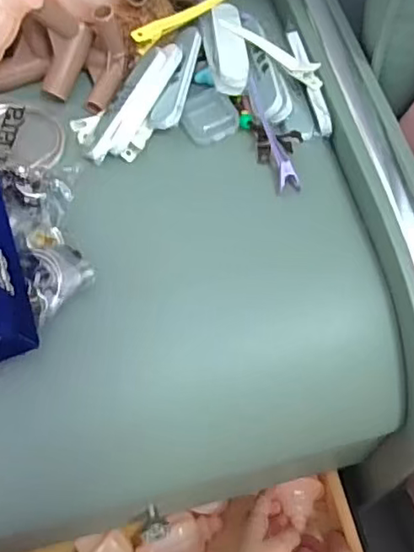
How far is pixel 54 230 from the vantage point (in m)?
0.364

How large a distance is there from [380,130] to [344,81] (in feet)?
0.145

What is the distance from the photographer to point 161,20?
40.7cm

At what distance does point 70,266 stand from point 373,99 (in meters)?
0.223

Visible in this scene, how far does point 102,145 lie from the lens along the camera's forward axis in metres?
0.384

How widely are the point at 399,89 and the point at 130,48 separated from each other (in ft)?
0.617

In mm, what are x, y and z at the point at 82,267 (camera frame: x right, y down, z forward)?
(-74, -5, 348)

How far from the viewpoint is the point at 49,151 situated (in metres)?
0.400

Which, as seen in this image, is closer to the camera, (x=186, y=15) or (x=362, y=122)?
(x=362, y=122)

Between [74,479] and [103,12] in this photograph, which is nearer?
[103,12]

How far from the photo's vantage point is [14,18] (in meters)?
0.370

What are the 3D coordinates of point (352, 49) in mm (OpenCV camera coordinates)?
(101, -155, 400)

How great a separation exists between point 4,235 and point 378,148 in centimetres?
23.6

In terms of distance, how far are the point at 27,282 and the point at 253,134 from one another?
17.7cm

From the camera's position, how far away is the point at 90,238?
39.1 centimetres

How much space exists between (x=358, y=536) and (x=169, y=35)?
45.4 centimetres

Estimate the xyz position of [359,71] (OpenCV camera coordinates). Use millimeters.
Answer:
(103, -138, 391)

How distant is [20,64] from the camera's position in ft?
1.379

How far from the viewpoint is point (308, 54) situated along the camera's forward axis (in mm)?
401

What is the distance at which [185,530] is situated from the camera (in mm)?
547
